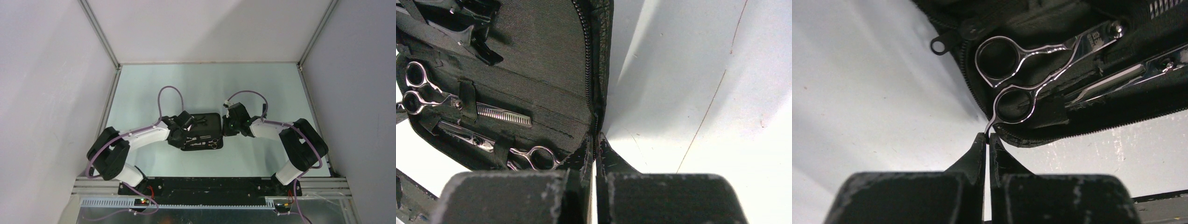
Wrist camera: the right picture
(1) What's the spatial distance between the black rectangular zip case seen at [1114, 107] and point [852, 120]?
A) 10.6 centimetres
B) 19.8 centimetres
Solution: B) 19.8 centimetres
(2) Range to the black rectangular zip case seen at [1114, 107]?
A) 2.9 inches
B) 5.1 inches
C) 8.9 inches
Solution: B) 5.1 inches
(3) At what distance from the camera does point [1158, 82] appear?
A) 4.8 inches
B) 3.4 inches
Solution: A) 4.8 inches
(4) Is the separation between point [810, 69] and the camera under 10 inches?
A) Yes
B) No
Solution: A) Yes
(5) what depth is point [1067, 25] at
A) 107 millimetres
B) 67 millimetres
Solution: A) 107 millimetres
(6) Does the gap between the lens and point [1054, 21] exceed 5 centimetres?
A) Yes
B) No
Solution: A) Yes
